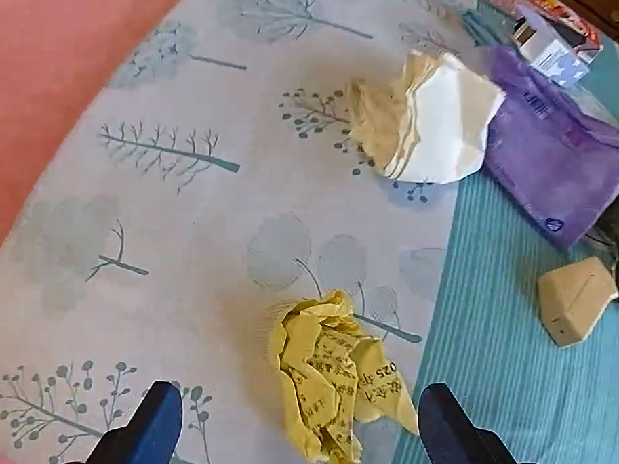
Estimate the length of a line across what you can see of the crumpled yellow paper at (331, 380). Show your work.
Physical span ≈ 5.2 cm
Opposite edges: (280, 405), (385, 355)
Span in the image = √((385 - 280)² + (405 - 355)²) = 116 px
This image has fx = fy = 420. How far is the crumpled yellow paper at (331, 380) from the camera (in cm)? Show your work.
Depth = focal length × physical span / span in the image = 420 × 5.2 / 116 = 18.8 cm
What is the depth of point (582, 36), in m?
0.319
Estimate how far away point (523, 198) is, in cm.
25.3
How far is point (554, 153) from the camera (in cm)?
23.9
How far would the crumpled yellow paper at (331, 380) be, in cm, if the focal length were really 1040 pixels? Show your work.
Depth = focal length × physical span / span in the image = 1040 × 5.2 / 116 = 46.6 cm
